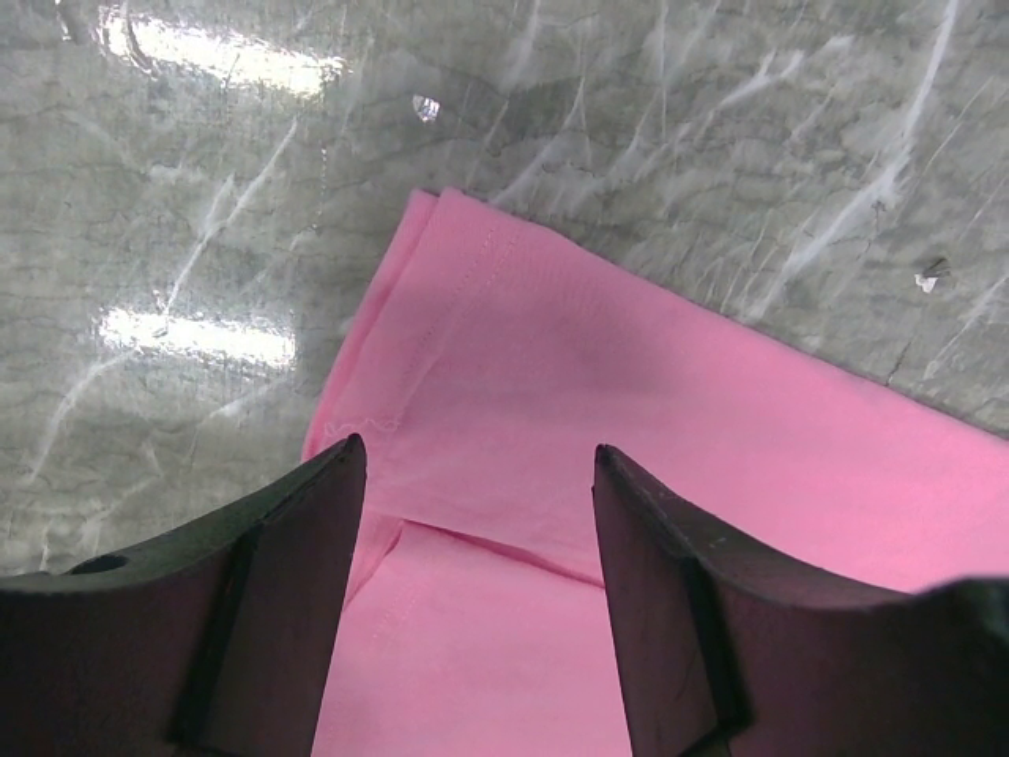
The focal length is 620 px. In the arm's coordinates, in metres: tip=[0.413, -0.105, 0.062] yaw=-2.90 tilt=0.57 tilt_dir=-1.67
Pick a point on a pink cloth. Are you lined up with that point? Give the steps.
Pink cloth: pixel (502, 354)
Spot straight below the gripper: (453, 387)
Gap right in the image ≈ 0.015 m
Gap up in the image ≈ 0.011 m
Image right, in the arm's axes = (cos(yaw), sin(yaw)) = (cos(-2.90), sin(-2.90)) = (-0.971, -0.239)
Image up, in the arm's axes = (-sin(yaw), cos(yaw)) = (0.239, -0.971)
Move = gap right · image right + gap up · image up = 0.015 · (-0.971, -0.239) + 0.011 · (0.239, -0.971) = (-0.012, -0.014) m
Goal = tip + move = (0.413, -0.105) + (-0.012, -0.014) = (0.401, -0.119) m
Distance to move = √((-0.012)² + (-0.014)²) = 0.018 m
Lined up (within 0.02 m)? 0.018 < 0.02, so yes
